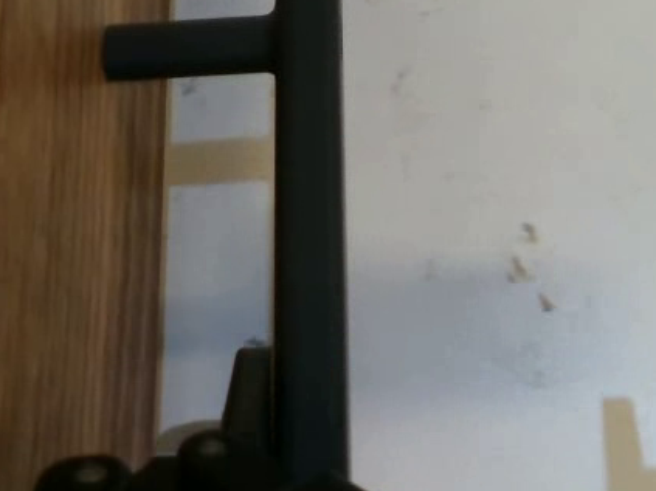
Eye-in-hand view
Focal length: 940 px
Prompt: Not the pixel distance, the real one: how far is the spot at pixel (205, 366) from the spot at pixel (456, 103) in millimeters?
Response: 106

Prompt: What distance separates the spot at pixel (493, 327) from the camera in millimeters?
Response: 257

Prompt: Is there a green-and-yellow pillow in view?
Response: No

